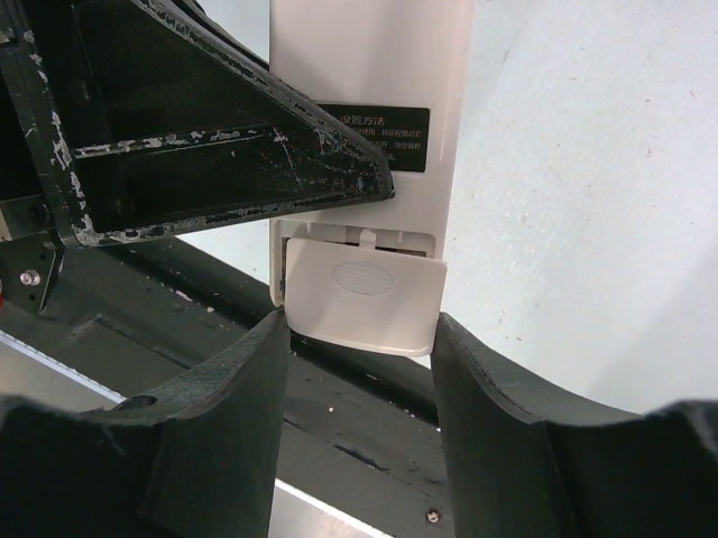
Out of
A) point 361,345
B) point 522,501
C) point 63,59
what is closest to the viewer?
point 522,501

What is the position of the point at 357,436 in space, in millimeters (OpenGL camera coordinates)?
(-6, -140, -370)

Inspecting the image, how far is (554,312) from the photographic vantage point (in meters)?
0.327

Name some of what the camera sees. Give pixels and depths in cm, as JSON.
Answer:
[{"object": "remote control", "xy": [370, 67], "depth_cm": 11.5}]

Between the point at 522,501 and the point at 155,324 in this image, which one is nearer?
the point at 522,501

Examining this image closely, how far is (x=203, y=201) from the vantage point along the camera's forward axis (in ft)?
0.401

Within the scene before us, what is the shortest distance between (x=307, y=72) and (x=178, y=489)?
0.338ft

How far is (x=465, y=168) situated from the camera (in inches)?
12.09

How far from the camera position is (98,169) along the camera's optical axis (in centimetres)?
11.4

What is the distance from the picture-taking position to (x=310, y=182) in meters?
0.120

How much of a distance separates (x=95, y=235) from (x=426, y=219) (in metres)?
0.090

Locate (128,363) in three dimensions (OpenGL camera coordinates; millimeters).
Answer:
(-206, -81, -380)

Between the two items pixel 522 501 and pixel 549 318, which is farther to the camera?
pixel 549 318

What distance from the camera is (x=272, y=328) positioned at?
0.125 meters

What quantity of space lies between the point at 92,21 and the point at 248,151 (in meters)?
0.048

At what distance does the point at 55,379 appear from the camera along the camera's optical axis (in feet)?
1.306

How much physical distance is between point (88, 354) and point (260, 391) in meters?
0.360

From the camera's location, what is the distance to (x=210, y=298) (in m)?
0.363
